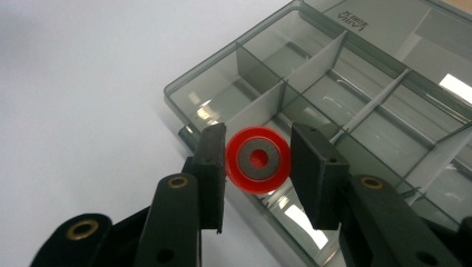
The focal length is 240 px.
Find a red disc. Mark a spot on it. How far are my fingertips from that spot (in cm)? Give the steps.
Where the fingertips would meet: pixel (254, 147), depth ≈ 11.2 cm
Red disc: pixel (249, 185), depth ≈ 8.6 cm
Forward = object depth - fingertip depth = 8.6 - 11.2 = -2.6 cm
Right of the fingertips ≈ -0.4 cm
Down from the fingertips ≈ 1.2 cm
Total distance = √(forward² + right² + down²) = √((-2.6)² + (-0.4)² + 1.2²) = 2.9 cm
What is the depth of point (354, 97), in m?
0.193
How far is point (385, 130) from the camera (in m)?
0.178
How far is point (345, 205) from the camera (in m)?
0.069
